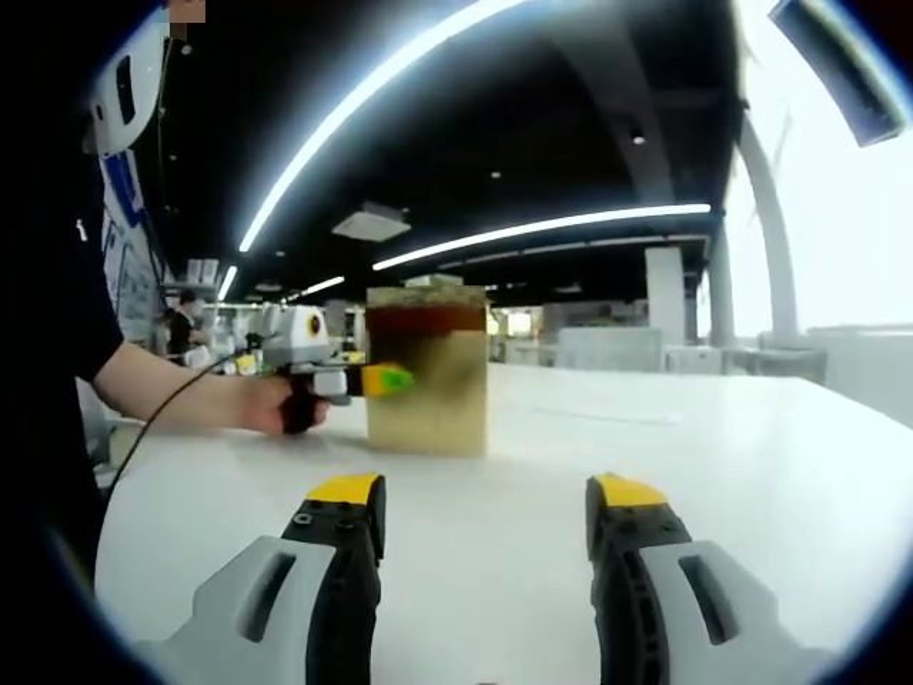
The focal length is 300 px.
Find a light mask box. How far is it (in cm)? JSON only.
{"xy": [425, 368], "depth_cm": 29.6}
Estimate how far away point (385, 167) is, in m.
2.828
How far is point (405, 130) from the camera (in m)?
2.244
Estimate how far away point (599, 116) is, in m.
1.929
